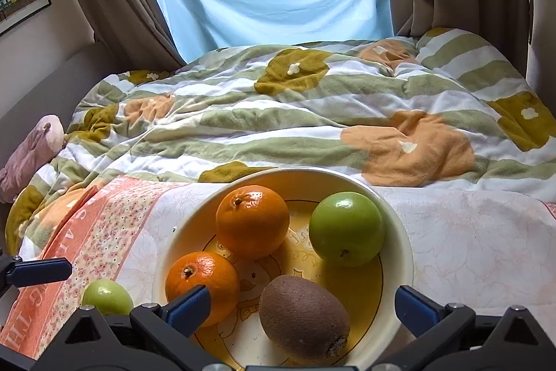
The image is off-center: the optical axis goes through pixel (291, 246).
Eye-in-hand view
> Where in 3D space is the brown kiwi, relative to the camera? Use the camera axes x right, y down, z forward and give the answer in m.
(0.003, 0.062, 0.166)
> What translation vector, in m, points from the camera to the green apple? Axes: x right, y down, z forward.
(0.032, 0.007, 0.193)
